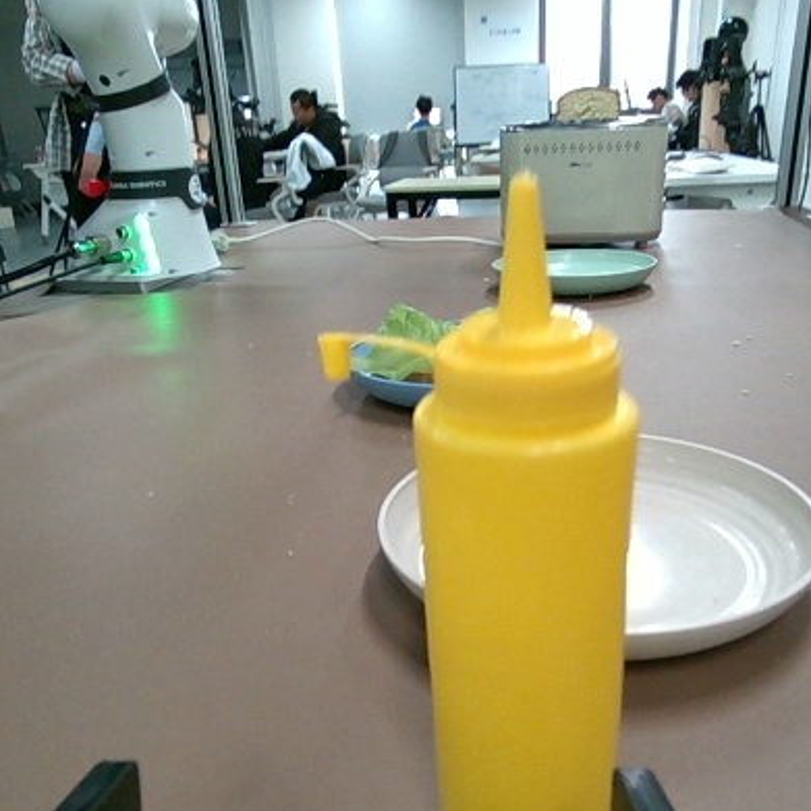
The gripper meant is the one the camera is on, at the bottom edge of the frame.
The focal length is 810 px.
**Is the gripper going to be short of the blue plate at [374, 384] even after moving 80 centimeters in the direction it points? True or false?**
false

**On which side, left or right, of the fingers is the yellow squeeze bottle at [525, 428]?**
right

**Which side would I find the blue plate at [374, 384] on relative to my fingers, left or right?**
left

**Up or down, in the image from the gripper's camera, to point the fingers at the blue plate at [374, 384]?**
up

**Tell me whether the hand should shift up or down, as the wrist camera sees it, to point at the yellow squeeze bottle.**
up

